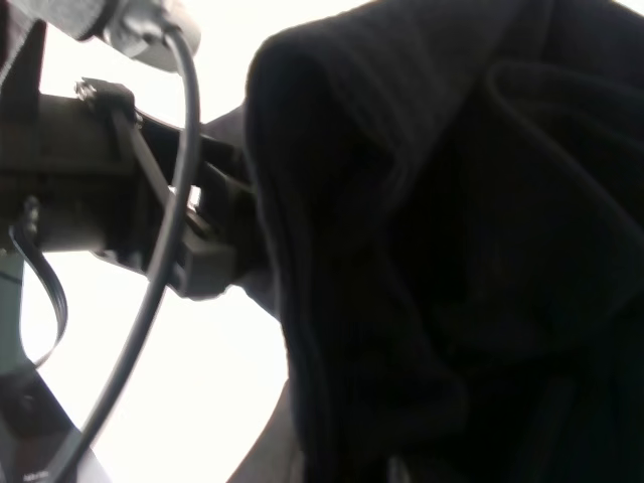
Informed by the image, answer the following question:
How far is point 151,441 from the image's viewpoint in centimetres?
46.8

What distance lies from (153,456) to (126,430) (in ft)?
0.141

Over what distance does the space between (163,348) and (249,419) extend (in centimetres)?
9.8

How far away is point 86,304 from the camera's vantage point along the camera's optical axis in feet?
1.733

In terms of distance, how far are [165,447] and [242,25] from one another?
30.2 centimetres

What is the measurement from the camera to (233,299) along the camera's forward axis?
1.206 ft

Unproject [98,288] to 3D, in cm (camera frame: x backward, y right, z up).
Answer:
(-50.7, -18.6, -3.7)

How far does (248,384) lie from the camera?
14.60 inches

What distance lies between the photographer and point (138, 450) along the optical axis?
487 millimetres

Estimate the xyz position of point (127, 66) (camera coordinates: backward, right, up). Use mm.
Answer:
(-427, -136, 122)

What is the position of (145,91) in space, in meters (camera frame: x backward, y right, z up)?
(-0.413, -0.120, 0.102)

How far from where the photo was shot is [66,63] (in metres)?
0.496

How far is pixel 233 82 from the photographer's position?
34.2 centimetres

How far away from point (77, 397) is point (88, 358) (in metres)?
0.054

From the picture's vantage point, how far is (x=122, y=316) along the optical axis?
481mm

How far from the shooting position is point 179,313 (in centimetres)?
41.6
